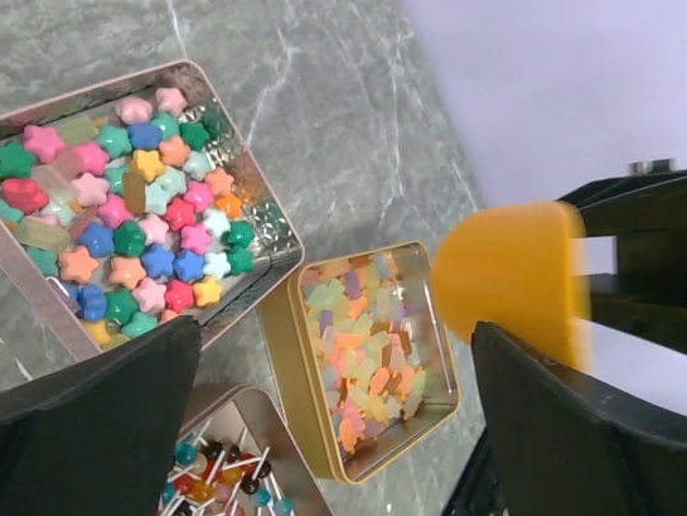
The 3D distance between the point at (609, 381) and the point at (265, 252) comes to 719 millimeters.
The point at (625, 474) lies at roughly 64 millimeters from the camera.
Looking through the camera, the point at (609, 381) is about 842 millimeters away.
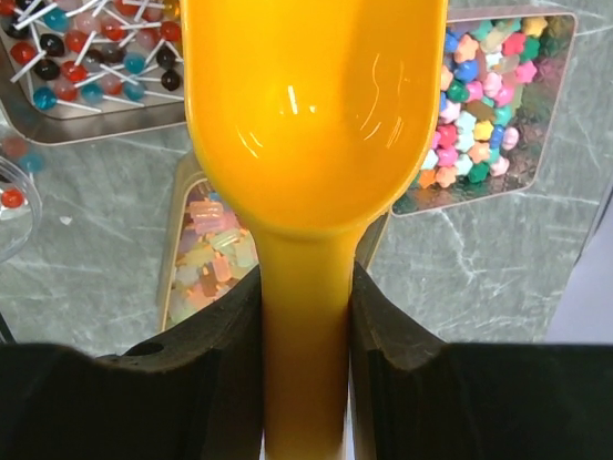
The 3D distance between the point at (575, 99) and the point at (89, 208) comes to 505 millimeters.
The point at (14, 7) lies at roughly 267 millimeters from the camera.
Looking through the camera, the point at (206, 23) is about 96 millimeters away.
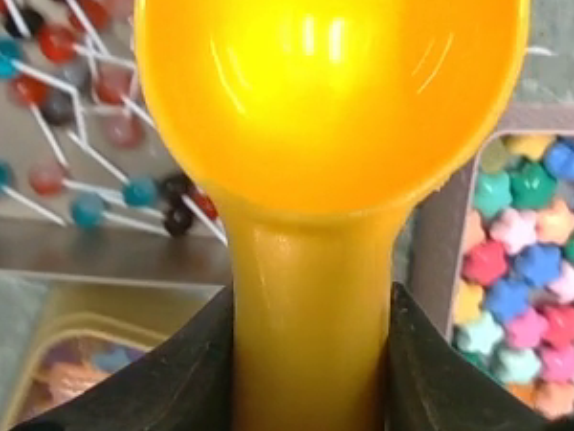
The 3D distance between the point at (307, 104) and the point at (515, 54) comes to 34 millimeters.
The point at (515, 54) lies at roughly 100 millimeters from the camera.
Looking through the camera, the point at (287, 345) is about 108 millimeters away.
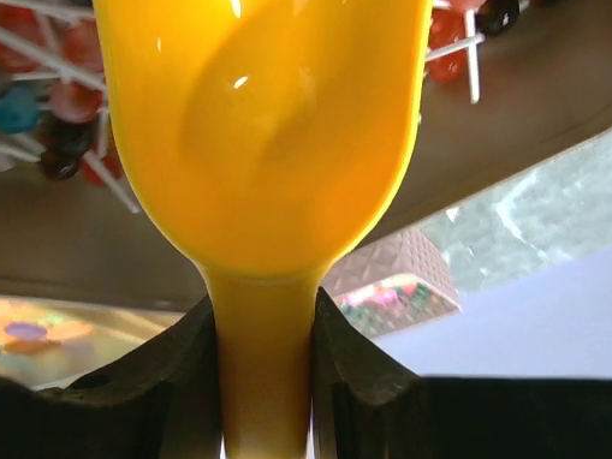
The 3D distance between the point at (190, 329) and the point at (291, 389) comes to 28 millimeters.
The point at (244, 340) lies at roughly 105 millimeters from the camera.
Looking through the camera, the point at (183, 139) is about 100 millimeters away.
